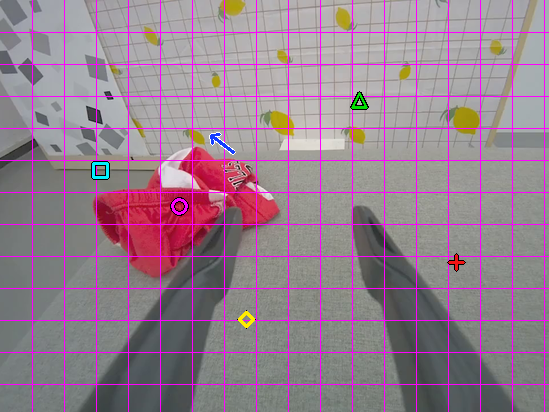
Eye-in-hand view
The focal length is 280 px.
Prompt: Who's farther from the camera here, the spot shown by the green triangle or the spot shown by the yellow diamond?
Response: The spot shown by the green triangle

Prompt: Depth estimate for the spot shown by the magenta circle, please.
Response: Roughly 29.3 centimeters

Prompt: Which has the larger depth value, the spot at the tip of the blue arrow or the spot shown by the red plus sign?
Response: The spot at the tip of the blue arrow

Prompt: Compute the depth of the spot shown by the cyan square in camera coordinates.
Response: Roughly 133.7 centimeters

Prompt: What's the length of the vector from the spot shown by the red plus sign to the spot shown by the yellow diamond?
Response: Roughly 19.6 centimeters

